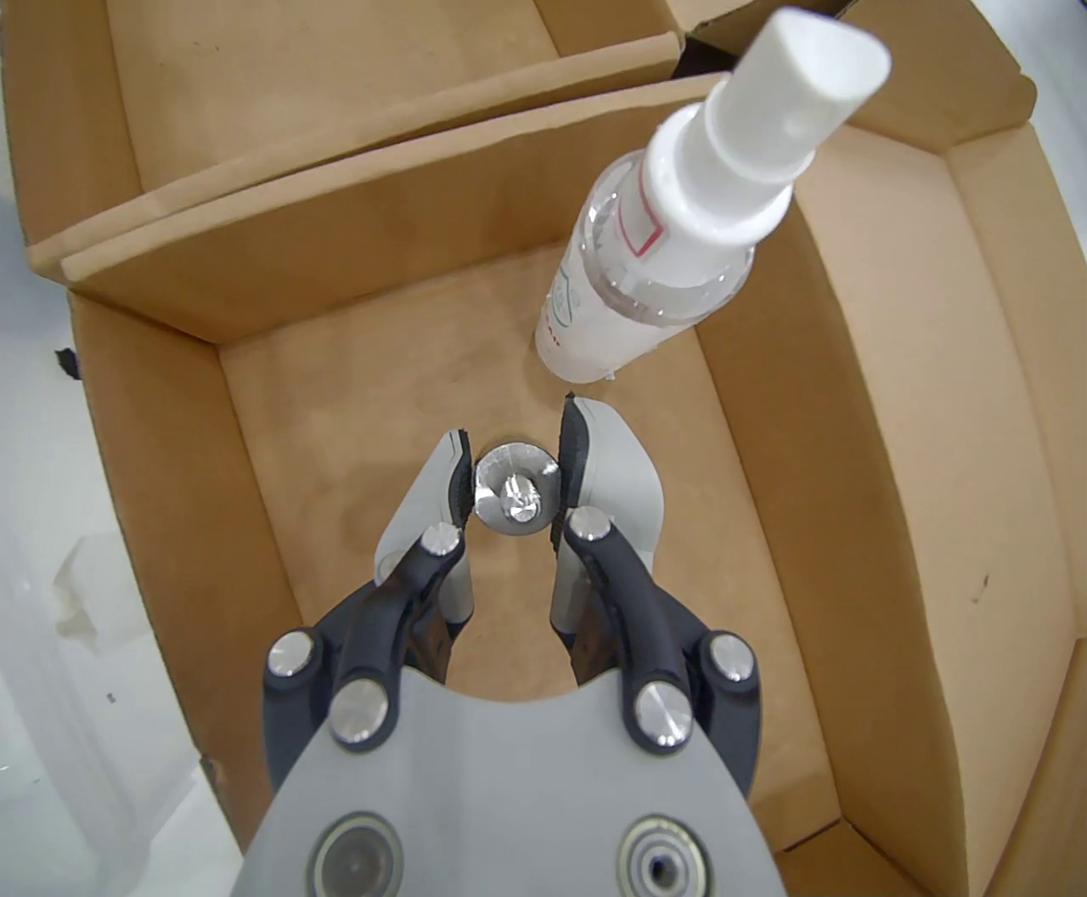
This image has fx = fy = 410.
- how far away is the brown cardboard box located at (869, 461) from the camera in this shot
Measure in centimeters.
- about 12.5 centimeters
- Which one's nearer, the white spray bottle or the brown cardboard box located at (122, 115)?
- the white spray bottle
